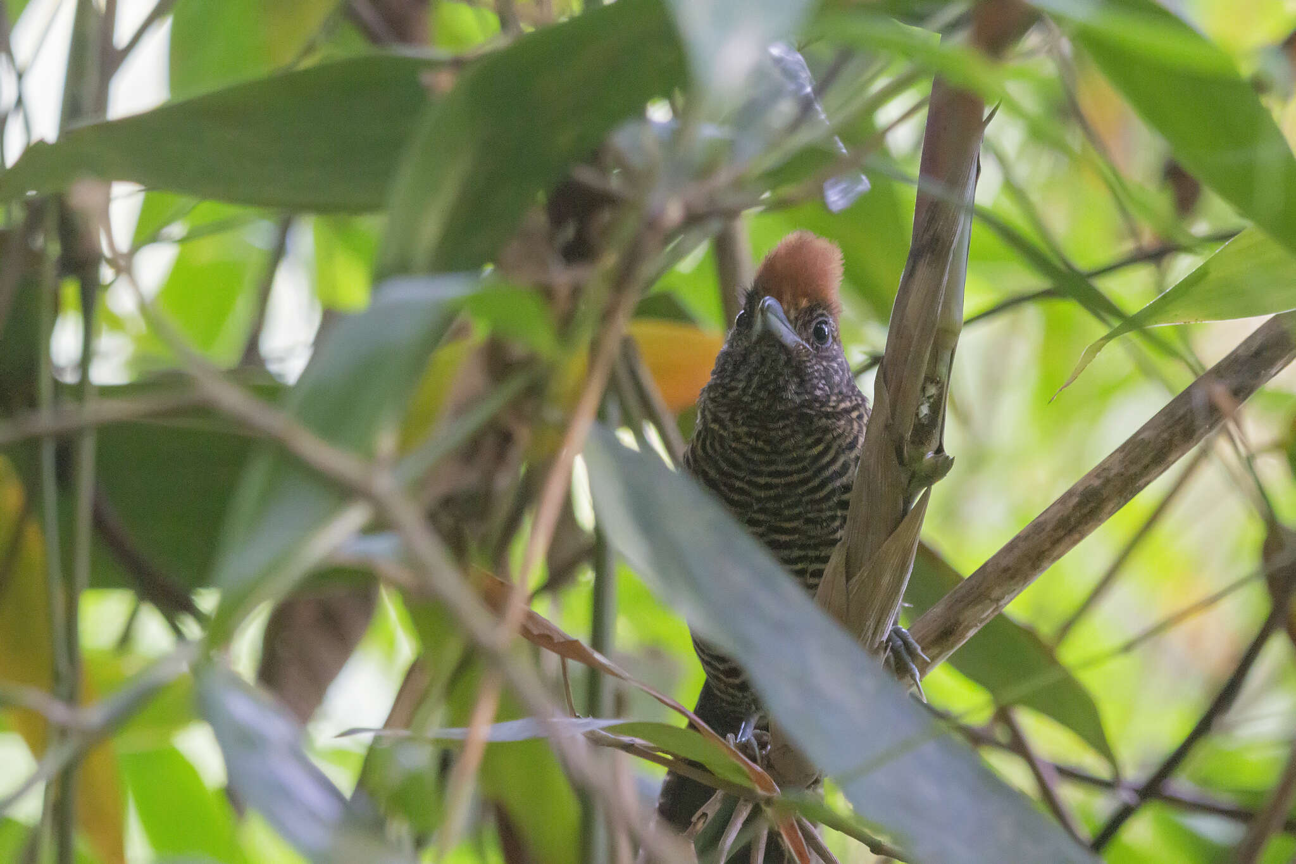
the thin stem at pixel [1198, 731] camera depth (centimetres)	47
